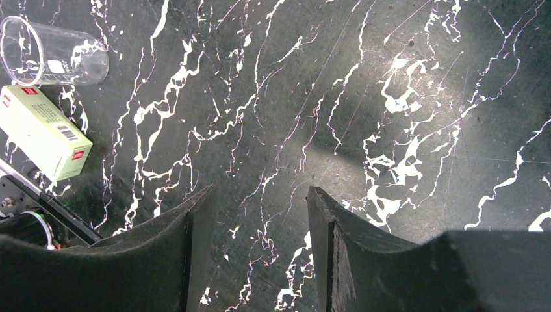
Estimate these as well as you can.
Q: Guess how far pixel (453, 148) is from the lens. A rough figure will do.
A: I'd estimate 21 centimetres.
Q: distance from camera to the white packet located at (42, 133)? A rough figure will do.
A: 31 centimetres, roughly.
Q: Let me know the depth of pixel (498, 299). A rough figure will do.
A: Close to 3 centimetres.
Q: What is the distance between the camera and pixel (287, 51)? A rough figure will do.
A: The depth is 23 centimetres.
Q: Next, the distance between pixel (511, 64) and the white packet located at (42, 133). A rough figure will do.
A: That's roughly 44 centimetres.
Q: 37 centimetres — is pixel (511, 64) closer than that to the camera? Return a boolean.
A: true
